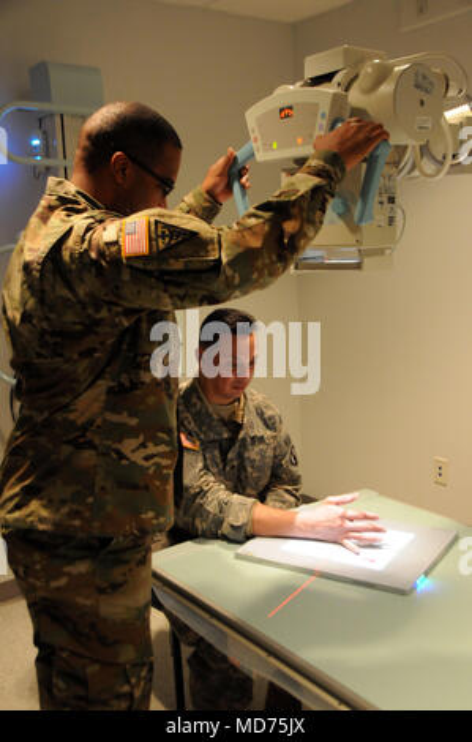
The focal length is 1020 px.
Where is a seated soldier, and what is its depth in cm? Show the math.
Pixel: (242, 488)
Endpoints: (236, 311), (245, 706)
Apparent size = √((245 - 236)² + (706 - 311)²) = 395 px
Real size ≈ 115.2 cm
Distance = focal length × real size / apparent size = 1020 × 115.2 / 395 = 297.5 cm
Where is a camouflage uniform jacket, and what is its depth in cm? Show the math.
Pixel: (232, 464)
Endpoints: (226, 537), (248, 389)
Apparent size = √((248 - 226)² + (537 - 389)²) = 150 px
Real size ≈ 44.3 cm
Distance = focal length × real size / apparent size = 1020 × 44.3 / 150 = 301.2 cm
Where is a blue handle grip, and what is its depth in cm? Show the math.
Pixel: (371, 183)
Endpoints: (360, 223), (384, 139)
Apparent size = √((384 - 360)² + (223 - 139)²) = 87 px
Real size ≈ 19.2 cm
Distance = focal length × real size / apparent size = 1020 × 19.2 / 87 = 225.1 cm
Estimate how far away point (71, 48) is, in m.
3.857
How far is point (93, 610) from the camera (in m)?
2.131
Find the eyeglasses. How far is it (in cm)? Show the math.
Pixel: (153, 174)
Endpoints: (122, 150), (172, 190)
Apparent size = √((172 - 122)² + (190 - 150)²) = 64 px
Real size ≈ 13.8 cm
Distance = focal length × real size / apparent size = 1020 × 13.8 / 64 = 219.9 cm
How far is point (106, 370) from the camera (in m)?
2.144
